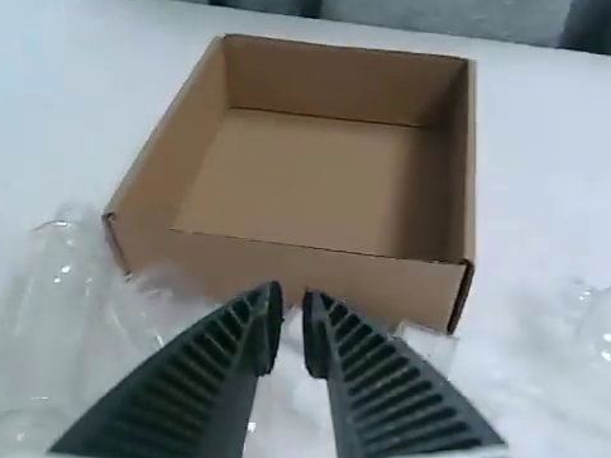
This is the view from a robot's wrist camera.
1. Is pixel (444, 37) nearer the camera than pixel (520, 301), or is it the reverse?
pixel (520, 301)
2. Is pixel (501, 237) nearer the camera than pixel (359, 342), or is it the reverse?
pixel (359, 342)
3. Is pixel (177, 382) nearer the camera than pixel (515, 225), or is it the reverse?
pixel (177, 382)
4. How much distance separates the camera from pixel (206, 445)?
3.5 inches
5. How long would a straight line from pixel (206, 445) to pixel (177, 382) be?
0.6 inches
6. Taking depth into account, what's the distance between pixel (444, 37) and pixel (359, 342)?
17.1 inches
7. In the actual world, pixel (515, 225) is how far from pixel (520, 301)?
2.3 inches
